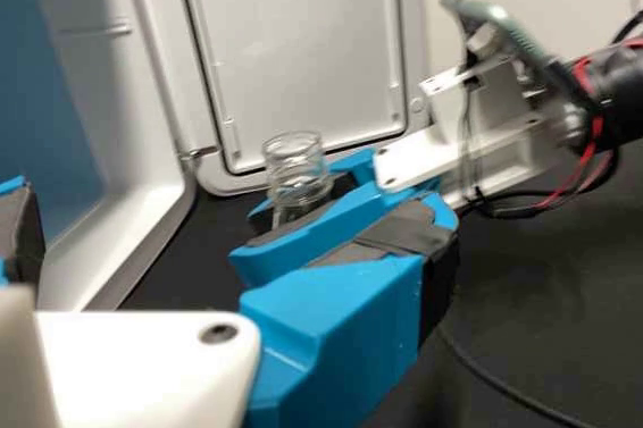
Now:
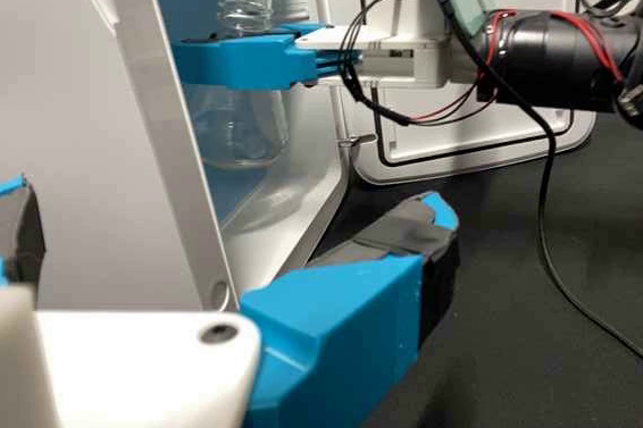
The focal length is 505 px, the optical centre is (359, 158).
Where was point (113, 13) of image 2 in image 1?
out of view
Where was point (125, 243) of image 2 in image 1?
out of view
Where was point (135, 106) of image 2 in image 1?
out of view
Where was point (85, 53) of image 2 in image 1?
out of view
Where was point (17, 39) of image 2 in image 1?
out of view
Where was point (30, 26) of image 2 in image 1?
out of view
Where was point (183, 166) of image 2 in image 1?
out of view
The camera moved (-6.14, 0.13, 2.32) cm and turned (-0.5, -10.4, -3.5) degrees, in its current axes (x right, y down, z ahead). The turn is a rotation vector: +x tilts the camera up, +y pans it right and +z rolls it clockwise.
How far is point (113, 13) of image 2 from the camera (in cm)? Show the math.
Same point in image 1: out of view, so can't triangulate
Depth by eye ≈ 20.8 cm
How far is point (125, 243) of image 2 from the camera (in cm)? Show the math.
Same point in image 1: out of view, so can't triangulate
Depth by eye ≈ 25.1 cm
